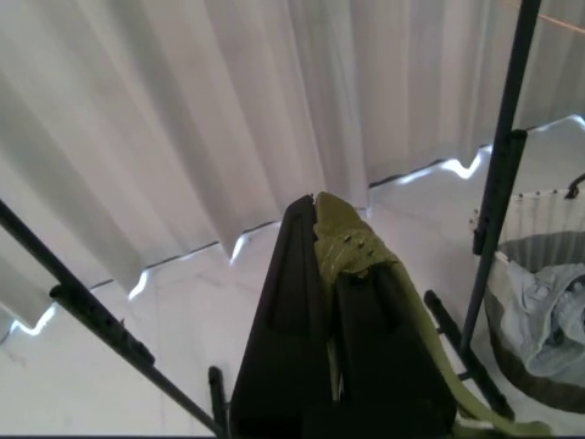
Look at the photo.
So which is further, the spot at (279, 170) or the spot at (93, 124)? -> spot at (279, 170)
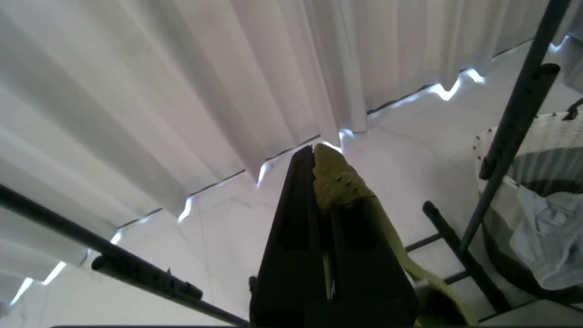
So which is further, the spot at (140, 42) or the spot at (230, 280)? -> spot at (230, 280)
